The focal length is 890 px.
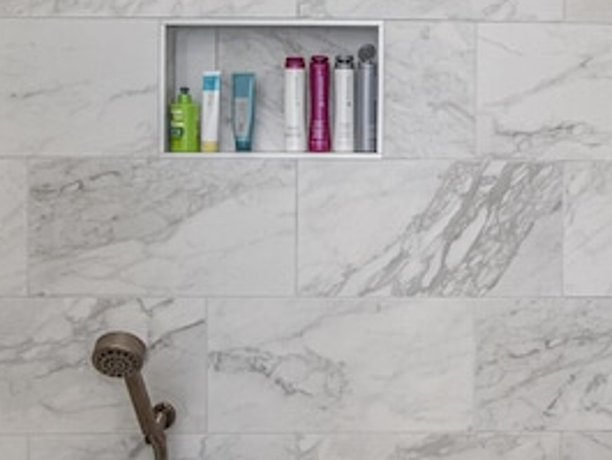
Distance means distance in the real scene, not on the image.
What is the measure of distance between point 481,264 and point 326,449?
0.48 m

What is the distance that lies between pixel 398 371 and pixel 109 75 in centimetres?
82

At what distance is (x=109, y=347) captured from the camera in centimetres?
165

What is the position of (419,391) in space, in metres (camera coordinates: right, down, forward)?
(0.23, 0.32, 1.80)

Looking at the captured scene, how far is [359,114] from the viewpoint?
1.78m

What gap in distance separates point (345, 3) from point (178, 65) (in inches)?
14.7

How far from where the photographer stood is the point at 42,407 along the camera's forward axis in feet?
6.19

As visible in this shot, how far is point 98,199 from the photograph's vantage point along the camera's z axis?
1.82m

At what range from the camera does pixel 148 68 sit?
1.78m

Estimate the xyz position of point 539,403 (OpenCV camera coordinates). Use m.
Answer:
(0.47, 0.34, 1.78)

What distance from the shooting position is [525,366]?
1.77 m

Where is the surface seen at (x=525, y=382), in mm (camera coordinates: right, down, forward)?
(441, 303, 1778)

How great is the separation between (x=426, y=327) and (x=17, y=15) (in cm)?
102

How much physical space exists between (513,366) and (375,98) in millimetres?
603

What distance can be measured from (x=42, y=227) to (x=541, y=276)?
1.00 metres

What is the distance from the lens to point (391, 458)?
71.5 inches

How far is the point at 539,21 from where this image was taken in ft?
5.59

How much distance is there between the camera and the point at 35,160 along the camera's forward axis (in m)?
1.83
